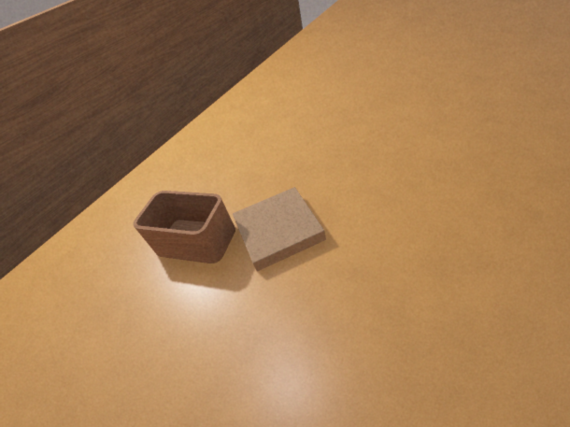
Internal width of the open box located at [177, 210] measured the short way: 3 inches
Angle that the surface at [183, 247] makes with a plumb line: 0 deg
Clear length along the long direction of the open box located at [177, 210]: 5 inches
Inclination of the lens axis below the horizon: 46 deg
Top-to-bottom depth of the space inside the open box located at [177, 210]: 3 inches
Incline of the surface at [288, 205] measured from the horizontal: 0 deg
